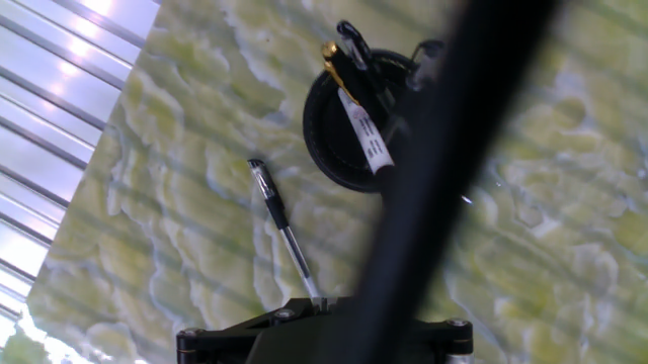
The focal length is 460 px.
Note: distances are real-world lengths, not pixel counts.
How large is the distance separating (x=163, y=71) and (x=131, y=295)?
203 millimetres

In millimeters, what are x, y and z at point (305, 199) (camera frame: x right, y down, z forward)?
(-20, 10, 397)

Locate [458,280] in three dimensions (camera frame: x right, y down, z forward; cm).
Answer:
(11.3, 8.0, 39.8)

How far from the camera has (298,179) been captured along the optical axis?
0.40 metres

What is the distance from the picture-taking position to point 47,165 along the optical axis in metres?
0.41

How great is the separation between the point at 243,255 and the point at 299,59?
0.580 feet

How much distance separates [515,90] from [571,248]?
142mm

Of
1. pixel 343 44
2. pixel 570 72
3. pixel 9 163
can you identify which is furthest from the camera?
pixel 9 163

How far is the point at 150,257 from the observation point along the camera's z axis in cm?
41.1

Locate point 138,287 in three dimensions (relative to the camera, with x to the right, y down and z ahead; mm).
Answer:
(-172, 90, 416)

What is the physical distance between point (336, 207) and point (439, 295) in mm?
119

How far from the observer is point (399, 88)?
303mm

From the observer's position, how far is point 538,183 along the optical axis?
384 millimetres

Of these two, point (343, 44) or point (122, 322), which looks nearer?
point (343, 44)

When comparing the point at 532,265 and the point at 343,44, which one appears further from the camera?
the point at 532,265

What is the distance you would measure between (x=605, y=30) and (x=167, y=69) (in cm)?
36.0

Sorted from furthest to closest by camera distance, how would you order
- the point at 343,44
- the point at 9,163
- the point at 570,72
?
the point at 9,163 > the point at 570,72 > the point at 343,44

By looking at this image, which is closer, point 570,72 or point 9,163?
point 570,72

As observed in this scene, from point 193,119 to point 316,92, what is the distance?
146 millimetres

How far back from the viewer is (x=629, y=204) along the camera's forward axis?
0.38 m

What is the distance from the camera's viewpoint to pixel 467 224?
39.2 centimetres

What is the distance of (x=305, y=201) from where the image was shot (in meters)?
0.40

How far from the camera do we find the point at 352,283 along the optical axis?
1.323 ft
